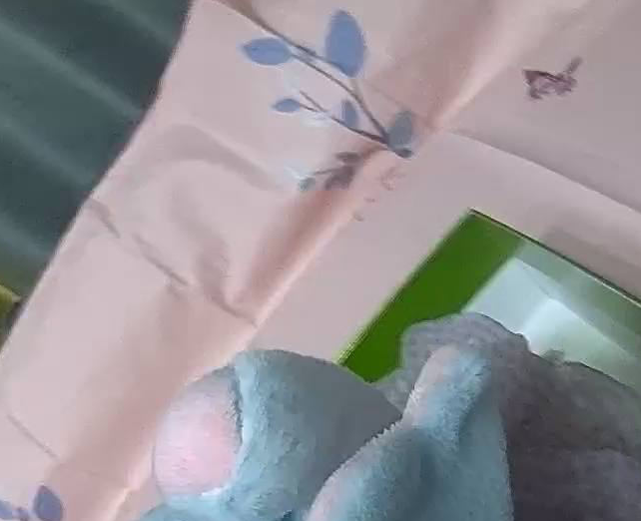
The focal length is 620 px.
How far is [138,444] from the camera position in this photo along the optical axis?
615mm

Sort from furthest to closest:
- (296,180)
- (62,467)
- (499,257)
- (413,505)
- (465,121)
1. (62,467)
2. (296,180)
3. (465,121)
4. (499,257)
5. (413,505)

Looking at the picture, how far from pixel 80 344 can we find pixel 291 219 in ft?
0.823

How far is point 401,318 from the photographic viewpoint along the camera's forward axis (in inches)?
11.09

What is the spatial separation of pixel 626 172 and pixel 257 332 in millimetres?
345

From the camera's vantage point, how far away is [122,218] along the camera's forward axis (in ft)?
1.947

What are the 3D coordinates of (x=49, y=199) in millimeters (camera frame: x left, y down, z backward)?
(456, -126, -982)

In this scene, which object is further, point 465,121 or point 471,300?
point 465,121

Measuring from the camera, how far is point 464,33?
1.708 ft

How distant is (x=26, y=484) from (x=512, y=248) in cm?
60.1

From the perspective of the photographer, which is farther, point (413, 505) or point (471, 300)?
point (471, 300)

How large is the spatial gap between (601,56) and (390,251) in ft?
0.731

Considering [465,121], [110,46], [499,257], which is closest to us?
[499,257]

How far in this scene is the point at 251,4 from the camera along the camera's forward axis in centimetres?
55.0

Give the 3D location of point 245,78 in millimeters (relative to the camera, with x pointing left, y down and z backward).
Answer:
(69, -170, -548)

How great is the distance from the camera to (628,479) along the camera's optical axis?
0.400 ft

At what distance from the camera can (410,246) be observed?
0.435m

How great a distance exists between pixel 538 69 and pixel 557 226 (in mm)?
194

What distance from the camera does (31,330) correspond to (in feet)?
2.036

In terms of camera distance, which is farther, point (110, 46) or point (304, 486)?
point (110, 46)

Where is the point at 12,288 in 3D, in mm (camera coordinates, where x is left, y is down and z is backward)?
(559, 23, -1031)

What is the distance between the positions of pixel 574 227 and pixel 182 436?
0.281 m

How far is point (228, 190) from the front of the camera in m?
0.572
